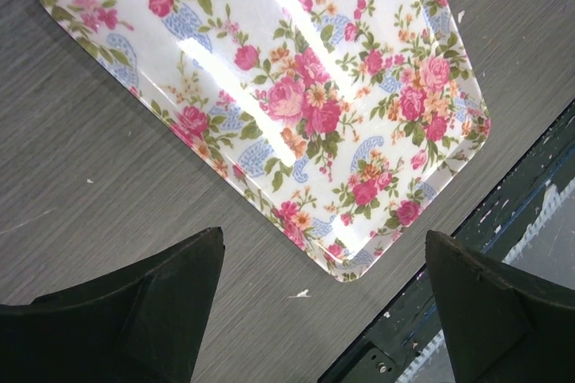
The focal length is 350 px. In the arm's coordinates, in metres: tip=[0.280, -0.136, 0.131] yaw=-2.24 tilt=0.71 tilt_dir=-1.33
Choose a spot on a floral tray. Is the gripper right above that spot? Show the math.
Floral tray: pixel (315, 93)
Where the gripper would land: (249, 172)
Gap right in the image ≈ 0.052 m
Gap up in the image ≈ 0.052 m
Image right, in the arm's axes = (cos(yaw), sin(yaw)) = (cos(-2.24), sin(-2.24)) = (-0.620, -0.784)
Image up, in the arm's axes = (-sin(yaw), cos(yaw)) = (0.784, -0.620)
Move = gap right · image right + gap up · image up = 0.052 · (-0.620, -0.784) + 0.052 · (0.784, -0.620) = (0.009, -0.073) m
Target = tip + move = (0.280, -0.136) + (0.009, -0.073) = (0.289, -0.209) m
Length of the move = √(0.009² + (-0.073)²) = 0.074 m
Lined up (within 0.02 m)? 0.074 ≥ 0.02, so no
